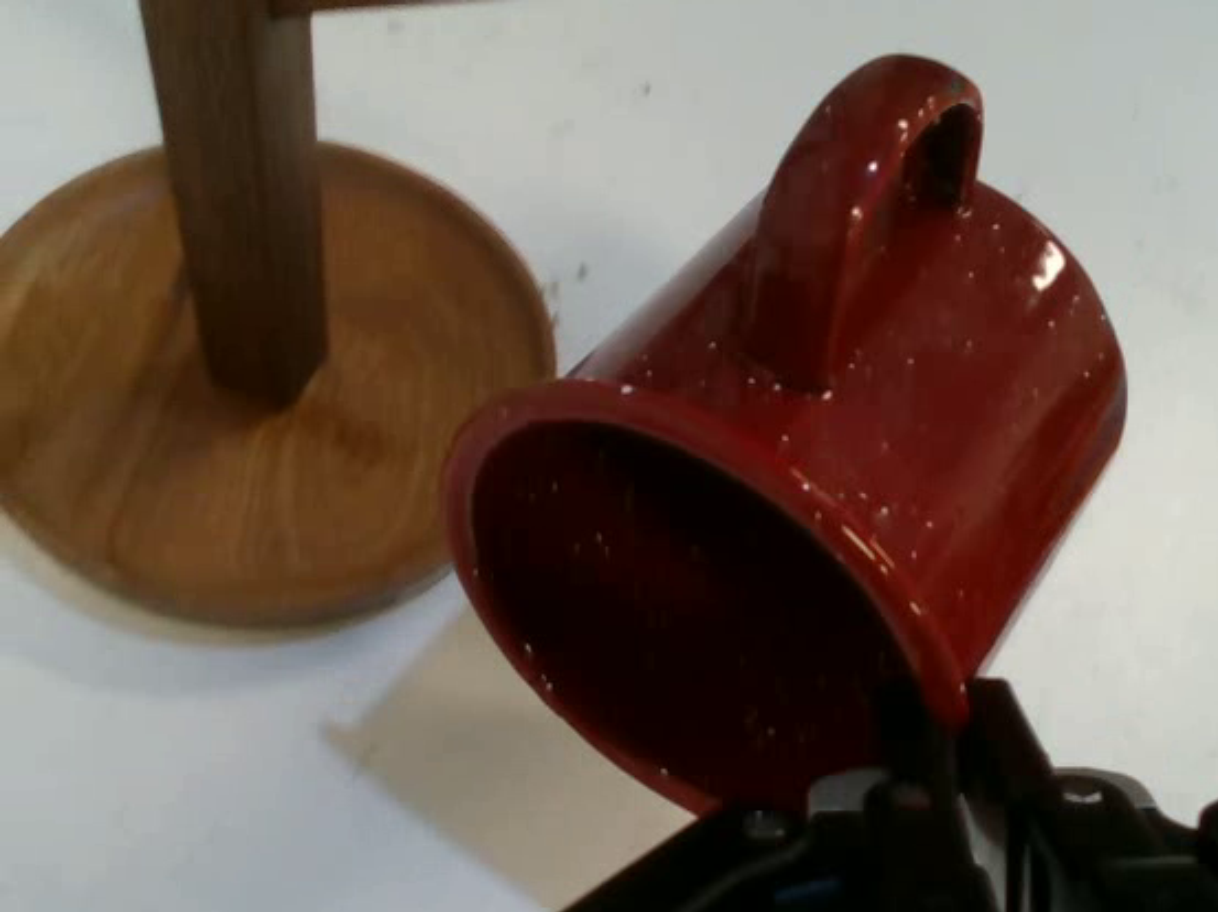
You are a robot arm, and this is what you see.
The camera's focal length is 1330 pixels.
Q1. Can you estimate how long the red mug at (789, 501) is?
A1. 10.9 cm

